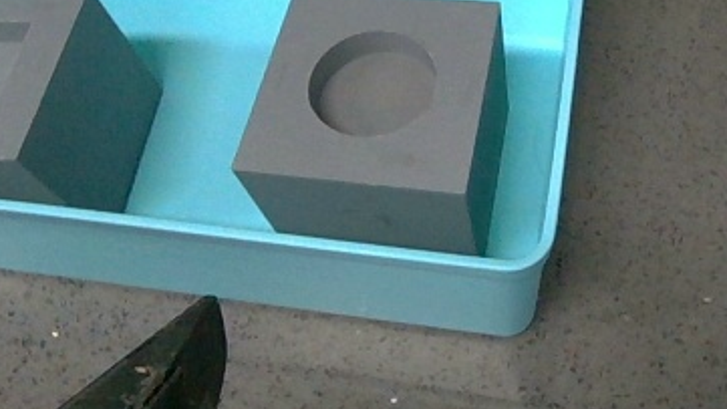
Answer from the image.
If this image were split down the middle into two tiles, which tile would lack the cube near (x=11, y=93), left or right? Right.
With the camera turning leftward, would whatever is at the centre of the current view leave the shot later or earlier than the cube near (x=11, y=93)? Earlier.
